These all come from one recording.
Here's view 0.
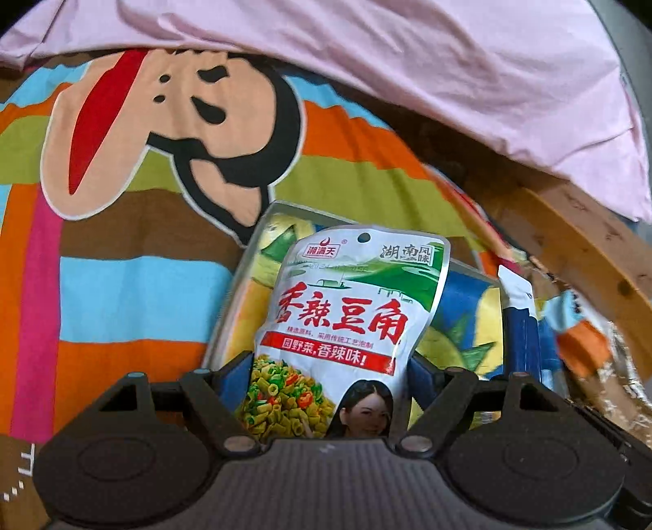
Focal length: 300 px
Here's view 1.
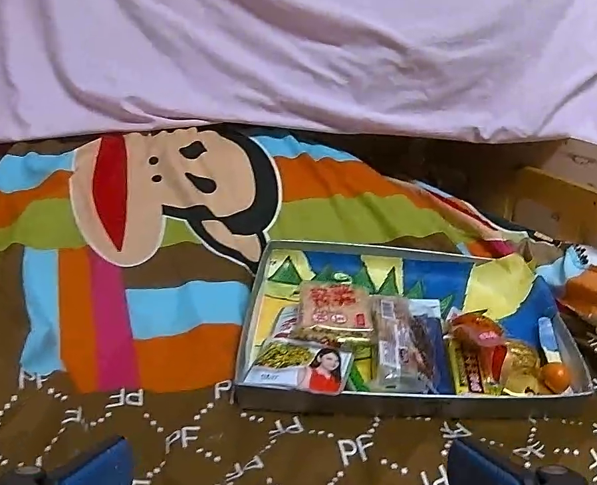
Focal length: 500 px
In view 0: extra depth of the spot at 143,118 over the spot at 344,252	7.0cm
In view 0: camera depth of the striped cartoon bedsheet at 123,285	18.1cm
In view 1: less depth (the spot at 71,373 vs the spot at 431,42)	the spot at 71,373
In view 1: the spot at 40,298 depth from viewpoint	48.4cm
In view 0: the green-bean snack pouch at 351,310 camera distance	13.9cm
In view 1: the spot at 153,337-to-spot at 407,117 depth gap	28.9cm
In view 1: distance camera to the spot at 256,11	76.3cm
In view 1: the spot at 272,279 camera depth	62.0cm
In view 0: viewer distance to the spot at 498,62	32.0cm
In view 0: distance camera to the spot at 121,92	22.3cm
